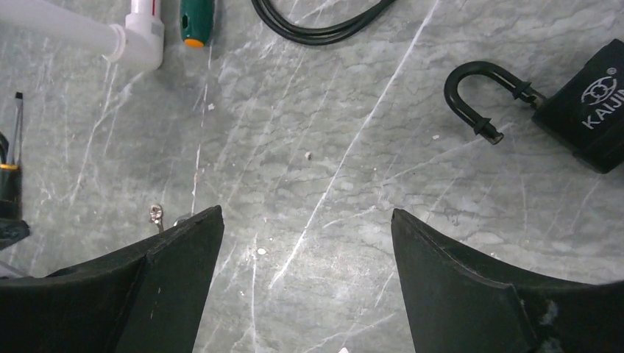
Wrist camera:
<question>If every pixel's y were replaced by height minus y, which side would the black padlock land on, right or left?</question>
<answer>right</answer>
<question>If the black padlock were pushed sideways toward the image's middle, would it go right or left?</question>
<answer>left</answer>
